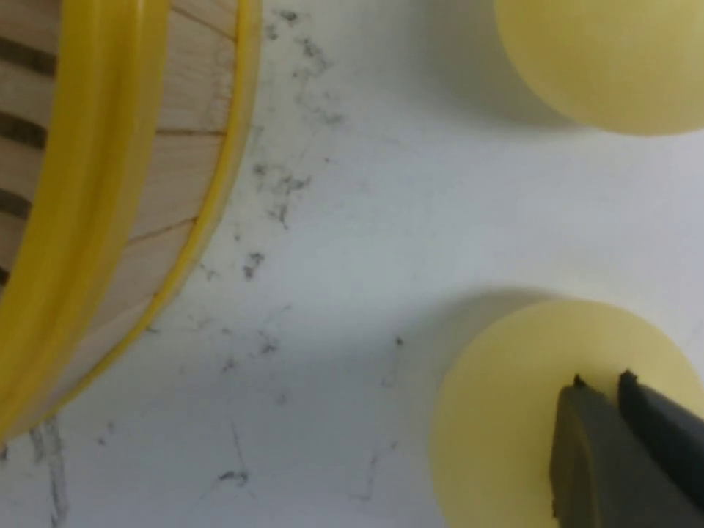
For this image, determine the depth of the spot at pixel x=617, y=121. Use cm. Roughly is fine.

Approx. 11cm

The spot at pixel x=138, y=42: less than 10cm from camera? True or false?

True

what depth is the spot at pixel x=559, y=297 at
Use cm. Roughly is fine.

Approx. 14cm

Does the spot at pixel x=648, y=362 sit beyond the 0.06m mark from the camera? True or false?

True

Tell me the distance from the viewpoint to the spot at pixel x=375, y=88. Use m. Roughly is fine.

Approx. 0.14m

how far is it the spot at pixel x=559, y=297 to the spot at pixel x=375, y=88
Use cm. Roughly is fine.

Approx. 6cm

